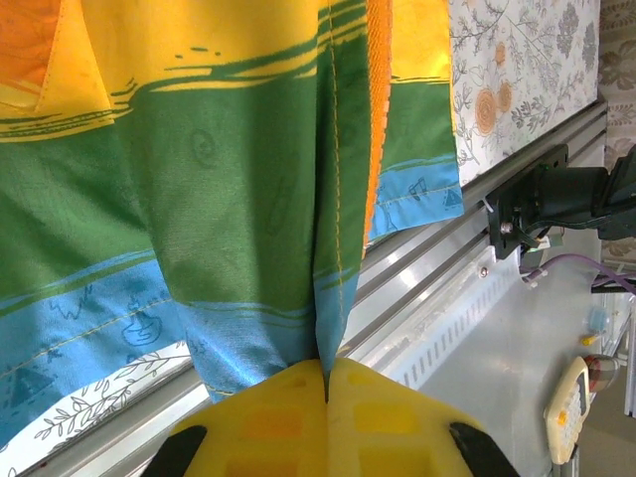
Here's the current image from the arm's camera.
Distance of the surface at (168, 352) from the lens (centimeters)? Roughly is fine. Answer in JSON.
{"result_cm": 17}
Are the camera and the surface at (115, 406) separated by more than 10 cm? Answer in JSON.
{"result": true}
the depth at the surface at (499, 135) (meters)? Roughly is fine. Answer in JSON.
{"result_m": 0.36}
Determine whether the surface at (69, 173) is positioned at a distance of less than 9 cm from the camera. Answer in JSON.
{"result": false}
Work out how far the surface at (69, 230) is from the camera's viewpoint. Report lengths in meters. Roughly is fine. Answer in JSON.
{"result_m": 0.13}
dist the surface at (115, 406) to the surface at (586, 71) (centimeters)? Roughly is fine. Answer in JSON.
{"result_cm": 64}
